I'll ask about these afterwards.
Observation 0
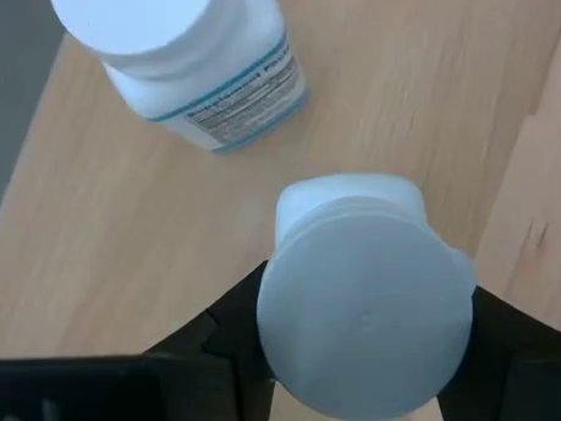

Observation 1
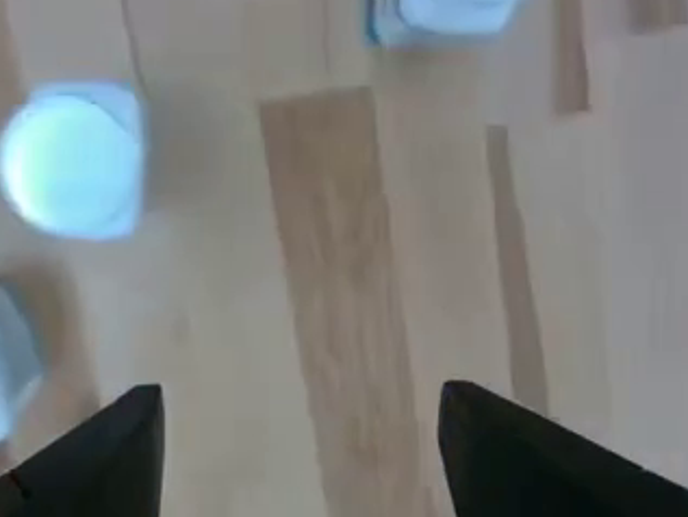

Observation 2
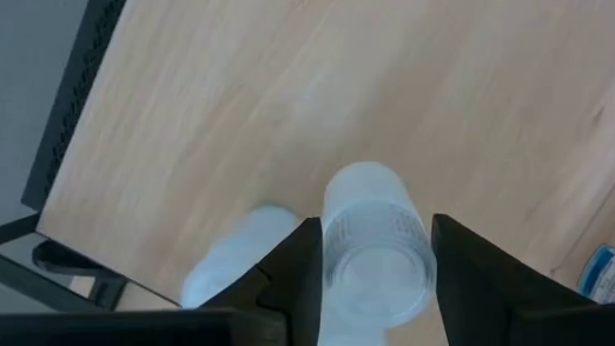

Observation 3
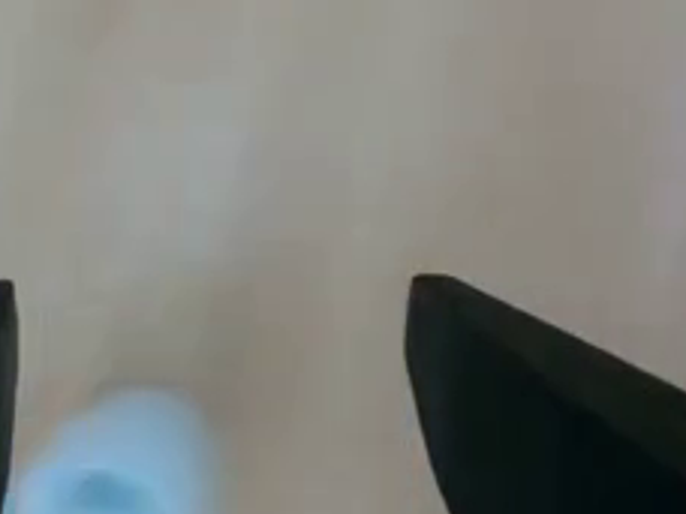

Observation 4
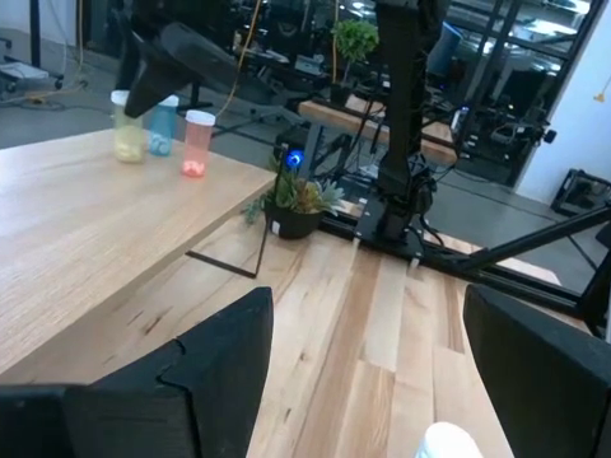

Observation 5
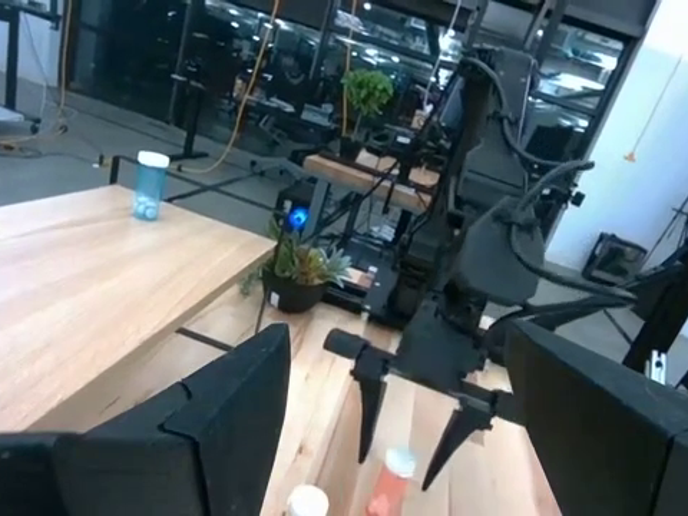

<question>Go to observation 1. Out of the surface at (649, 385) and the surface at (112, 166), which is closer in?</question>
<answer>Closer: the surface at (112, 166)</answer>
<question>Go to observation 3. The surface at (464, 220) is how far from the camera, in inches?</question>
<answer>Approximately 10.5 inches.</answer>
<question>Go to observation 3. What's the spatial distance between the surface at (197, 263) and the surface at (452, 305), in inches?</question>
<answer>Looks like 5.7 inches.</answer>
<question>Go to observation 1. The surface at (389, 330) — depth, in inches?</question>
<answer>The camera is 11.7 inches from the surface at (389, 330).</answer>
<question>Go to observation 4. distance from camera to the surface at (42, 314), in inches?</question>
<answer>About 8.3 inches from the camera.</answer>
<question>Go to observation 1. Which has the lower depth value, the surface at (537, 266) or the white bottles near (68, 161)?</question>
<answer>Looks like the white bottles near (68, 161).</answer>
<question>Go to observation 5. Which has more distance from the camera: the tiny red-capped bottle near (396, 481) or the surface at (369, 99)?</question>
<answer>Farther: the surface at (369, 99)</answer>
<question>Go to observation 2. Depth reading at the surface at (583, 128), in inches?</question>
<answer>Approximately 11.0 inches.</answer>
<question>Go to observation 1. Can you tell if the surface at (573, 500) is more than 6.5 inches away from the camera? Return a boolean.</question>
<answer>false</answer>
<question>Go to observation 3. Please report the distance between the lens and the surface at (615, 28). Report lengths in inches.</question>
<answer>The depth is 14.8 inches.</answer>
